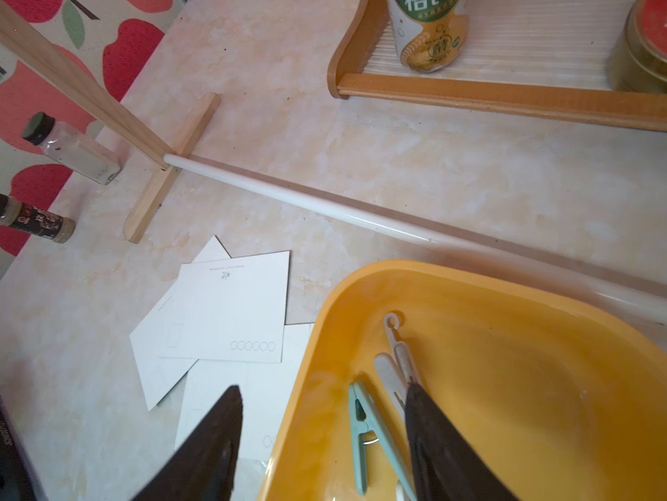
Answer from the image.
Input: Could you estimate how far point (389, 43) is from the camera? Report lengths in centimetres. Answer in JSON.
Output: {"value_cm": 31.0}
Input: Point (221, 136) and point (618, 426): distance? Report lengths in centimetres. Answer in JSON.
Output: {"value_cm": 43.3}
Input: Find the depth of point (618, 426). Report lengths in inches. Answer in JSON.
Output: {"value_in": 6.0}
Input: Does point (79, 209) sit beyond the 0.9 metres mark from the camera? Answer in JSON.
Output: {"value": false}
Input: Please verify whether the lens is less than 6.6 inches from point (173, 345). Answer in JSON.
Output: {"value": false}
